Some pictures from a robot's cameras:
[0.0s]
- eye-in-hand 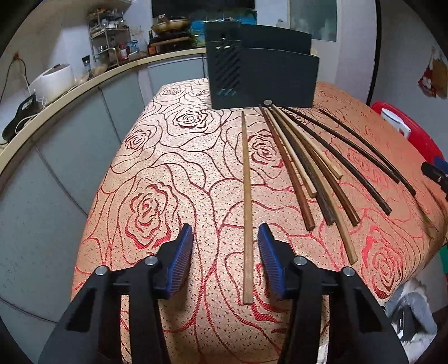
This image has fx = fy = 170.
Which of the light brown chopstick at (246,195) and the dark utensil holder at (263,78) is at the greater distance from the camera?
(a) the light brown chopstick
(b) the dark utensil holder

b

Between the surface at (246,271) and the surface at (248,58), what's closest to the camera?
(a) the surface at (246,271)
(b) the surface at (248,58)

a

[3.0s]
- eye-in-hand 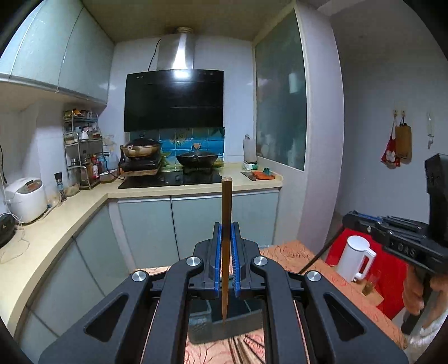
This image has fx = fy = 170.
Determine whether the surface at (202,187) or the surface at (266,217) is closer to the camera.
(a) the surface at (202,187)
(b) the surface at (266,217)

a

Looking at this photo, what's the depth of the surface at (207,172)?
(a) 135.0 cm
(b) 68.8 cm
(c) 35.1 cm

a

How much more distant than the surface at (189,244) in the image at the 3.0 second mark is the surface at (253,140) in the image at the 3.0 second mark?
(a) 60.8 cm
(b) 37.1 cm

b

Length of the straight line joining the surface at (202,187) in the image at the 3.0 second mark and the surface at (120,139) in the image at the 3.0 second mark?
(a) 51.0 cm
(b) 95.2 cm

b

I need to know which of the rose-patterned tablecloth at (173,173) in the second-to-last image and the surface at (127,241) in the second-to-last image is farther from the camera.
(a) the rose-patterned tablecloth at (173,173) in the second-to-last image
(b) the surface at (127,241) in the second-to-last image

a

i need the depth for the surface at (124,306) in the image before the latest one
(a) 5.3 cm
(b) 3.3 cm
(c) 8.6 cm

c

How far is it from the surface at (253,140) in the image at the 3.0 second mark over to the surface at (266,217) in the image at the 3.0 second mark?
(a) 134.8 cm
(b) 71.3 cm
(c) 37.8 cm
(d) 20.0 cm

b

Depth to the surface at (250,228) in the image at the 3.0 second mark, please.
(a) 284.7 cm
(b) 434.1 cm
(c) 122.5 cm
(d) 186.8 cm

c

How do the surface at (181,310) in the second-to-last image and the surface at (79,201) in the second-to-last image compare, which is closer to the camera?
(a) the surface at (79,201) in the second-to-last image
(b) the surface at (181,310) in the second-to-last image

b

